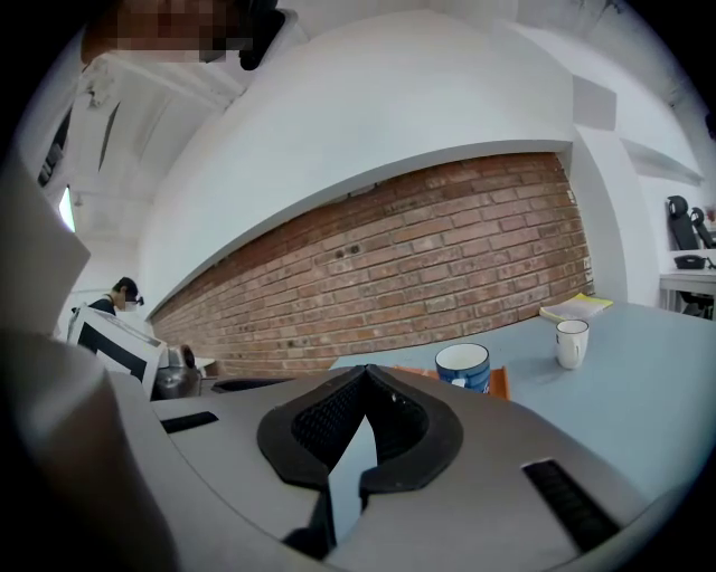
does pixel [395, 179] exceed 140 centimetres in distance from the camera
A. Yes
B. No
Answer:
B. No
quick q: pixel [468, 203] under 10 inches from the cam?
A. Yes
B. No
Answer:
B. No
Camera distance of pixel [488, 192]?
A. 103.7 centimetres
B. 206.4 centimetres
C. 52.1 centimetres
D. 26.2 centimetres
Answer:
C. 52.1 centimetres
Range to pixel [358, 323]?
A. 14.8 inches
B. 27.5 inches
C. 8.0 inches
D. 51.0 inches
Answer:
B. 27.5 inches
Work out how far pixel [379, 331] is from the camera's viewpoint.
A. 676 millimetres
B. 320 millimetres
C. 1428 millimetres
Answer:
A. 676 millimetres
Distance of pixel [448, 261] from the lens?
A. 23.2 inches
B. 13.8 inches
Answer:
A. 23.2 inches
